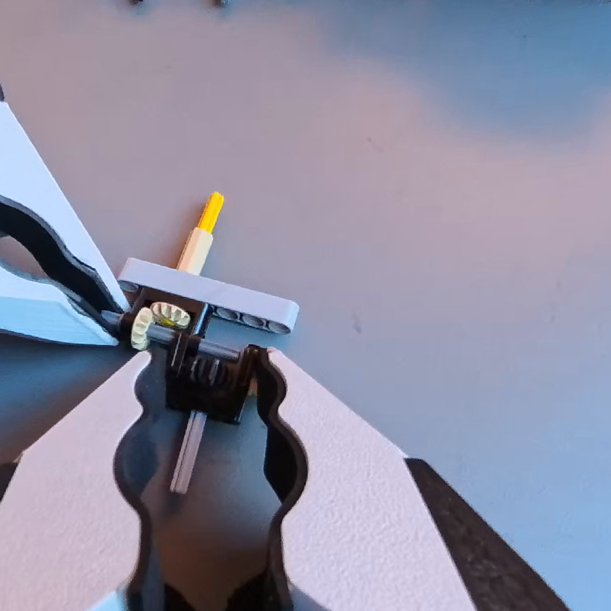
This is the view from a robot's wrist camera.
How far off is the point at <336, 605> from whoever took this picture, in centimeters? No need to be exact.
Somewhere near 6 centimeters.
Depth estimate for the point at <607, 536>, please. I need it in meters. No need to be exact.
It's about 0.14 meters away.
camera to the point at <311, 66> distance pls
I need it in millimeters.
The point at <311, 66> sits about 204 millimeters away.
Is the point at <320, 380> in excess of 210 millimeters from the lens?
No.
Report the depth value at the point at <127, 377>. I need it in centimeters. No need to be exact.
11 centimeters from the camera.
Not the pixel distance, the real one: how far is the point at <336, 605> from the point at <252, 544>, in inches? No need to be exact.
It's about 3 inches.
